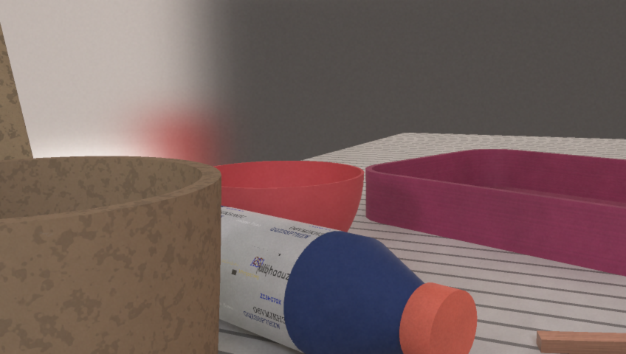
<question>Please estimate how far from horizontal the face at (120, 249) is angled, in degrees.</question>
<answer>88°</answer>
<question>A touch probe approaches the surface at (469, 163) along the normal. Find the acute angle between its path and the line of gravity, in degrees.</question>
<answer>90°</answer>
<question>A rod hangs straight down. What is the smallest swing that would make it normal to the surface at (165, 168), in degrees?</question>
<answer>88°</answer>
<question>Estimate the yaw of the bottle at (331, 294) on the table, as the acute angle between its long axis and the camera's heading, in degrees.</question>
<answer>45°</answer>
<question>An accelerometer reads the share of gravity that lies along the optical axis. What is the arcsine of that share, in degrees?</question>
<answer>9°</answer>
